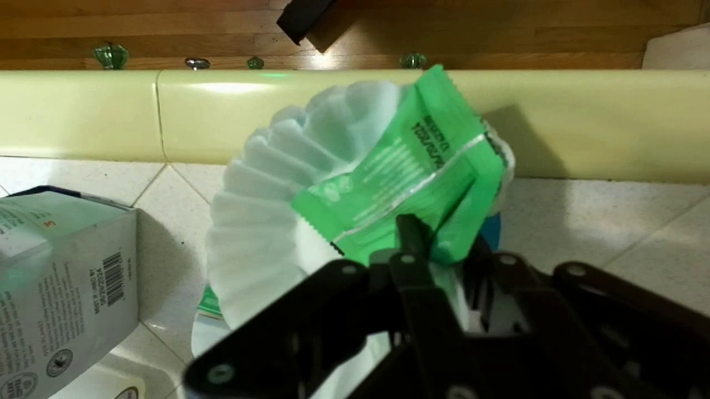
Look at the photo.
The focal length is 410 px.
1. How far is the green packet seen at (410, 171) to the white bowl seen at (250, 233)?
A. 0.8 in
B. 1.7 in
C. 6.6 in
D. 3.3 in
D
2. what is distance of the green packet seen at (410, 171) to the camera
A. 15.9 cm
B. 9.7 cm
A
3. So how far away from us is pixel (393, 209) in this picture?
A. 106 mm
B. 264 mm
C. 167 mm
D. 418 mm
C
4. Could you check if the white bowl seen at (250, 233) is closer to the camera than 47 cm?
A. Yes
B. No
A
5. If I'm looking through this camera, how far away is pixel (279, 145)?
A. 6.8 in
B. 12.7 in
A
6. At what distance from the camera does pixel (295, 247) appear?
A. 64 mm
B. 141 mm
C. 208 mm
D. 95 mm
C
